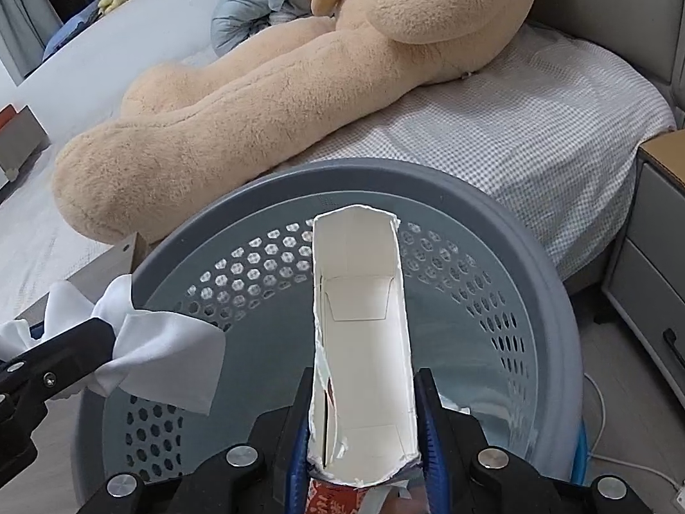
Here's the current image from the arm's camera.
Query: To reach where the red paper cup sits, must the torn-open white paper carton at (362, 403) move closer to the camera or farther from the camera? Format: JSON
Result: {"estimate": "farther"}
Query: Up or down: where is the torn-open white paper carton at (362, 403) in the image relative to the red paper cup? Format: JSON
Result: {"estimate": "up"}
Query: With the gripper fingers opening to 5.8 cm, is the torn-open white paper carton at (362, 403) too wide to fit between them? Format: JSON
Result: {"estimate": false}
